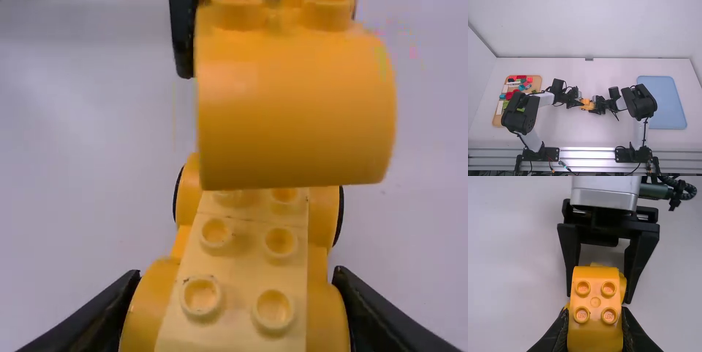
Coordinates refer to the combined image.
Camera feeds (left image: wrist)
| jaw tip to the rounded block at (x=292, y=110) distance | 68 millimeters |
